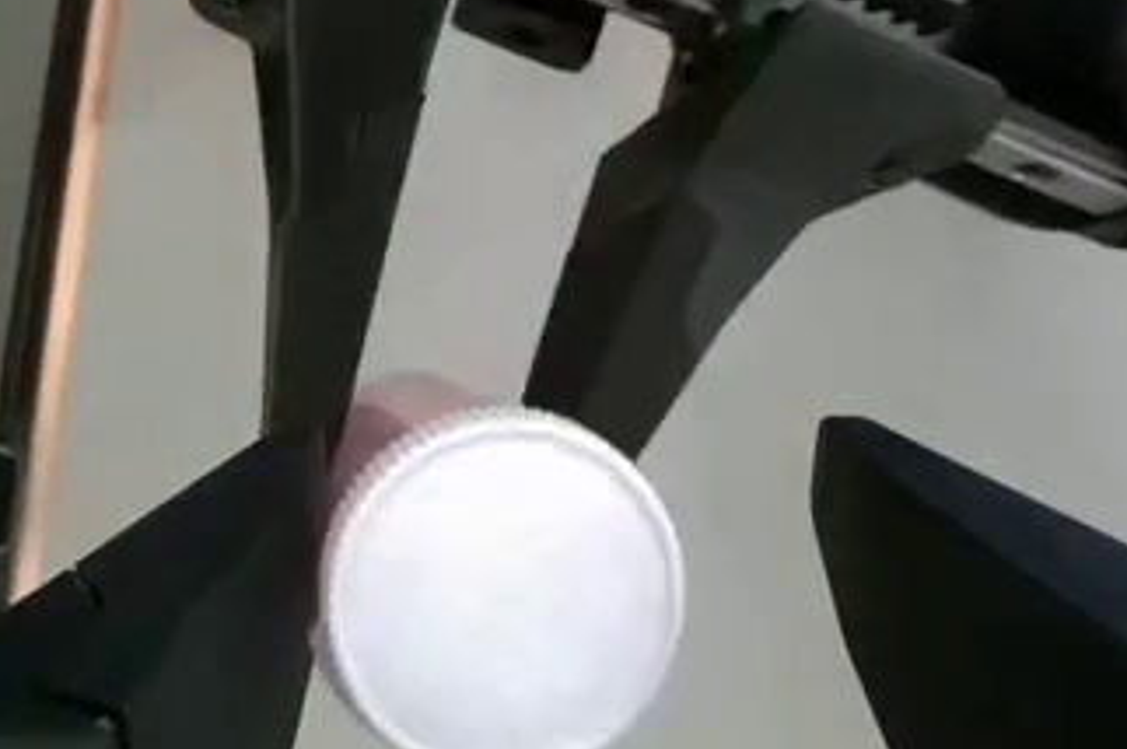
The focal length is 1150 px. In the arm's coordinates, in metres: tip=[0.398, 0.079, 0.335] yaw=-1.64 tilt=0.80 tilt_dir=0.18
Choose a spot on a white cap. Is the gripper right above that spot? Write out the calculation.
White cap: at (502, 628)
Where the gripper would land: (594, 482)
Offset right in the picture ≈ -0.004 m
Offset up in the picture ≈ -0.016 m
Picture right, in the arm's axes = (cos(yaw), sin(yaw)) = (cos(-1.64), sin(-1.64)) = (-0.069, -0.998)
Picture up, in the arm's axes = (-sin(yaw), cos(yaw)) = (0.998, -0.069)
Move = offset right × picture right + offset up × picture up = -0.004 × (-0.069, -0.998) + (-0.016) × (0.998, -0.069) = (-0.016, 0.005) m
Goal = tip + move = (0.398, 0.079) + (-0.016, 0.005) = (0.382, 0.084) m
Distance to move = √((-0.016)² + 0.005²) = 0.017 m
Lined up (within 0.02 m)? 0.017 < 0.02, so yes
